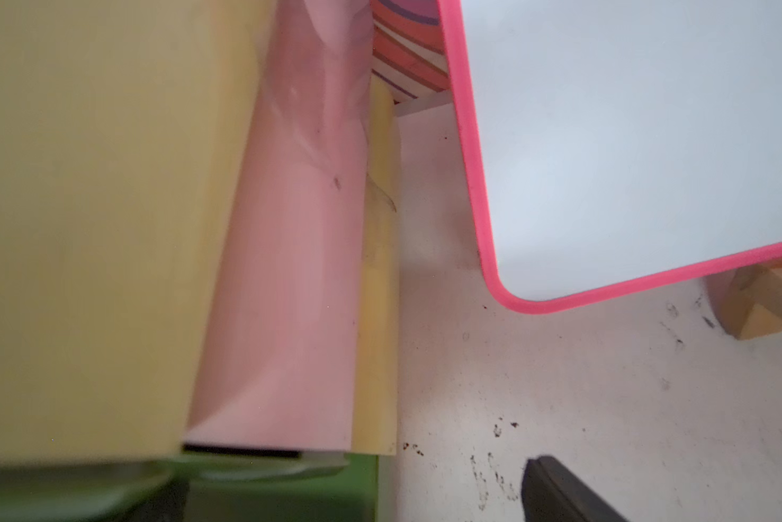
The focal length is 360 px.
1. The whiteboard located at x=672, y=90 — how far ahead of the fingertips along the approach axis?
5.7 cm
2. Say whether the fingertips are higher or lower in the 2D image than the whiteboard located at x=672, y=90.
lower
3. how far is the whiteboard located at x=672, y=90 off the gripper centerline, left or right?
right 9.3 cm
